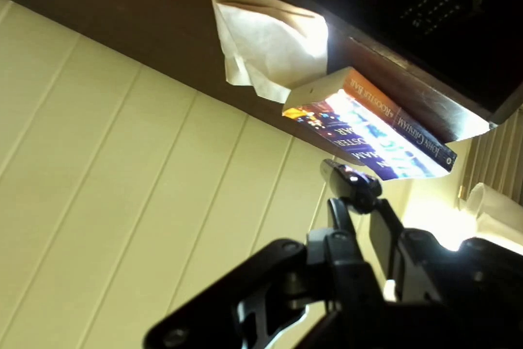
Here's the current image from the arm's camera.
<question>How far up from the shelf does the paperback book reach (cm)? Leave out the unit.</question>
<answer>3.4</answer>
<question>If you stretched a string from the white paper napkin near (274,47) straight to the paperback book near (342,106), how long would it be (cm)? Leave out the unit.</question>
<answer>8.7</answer>
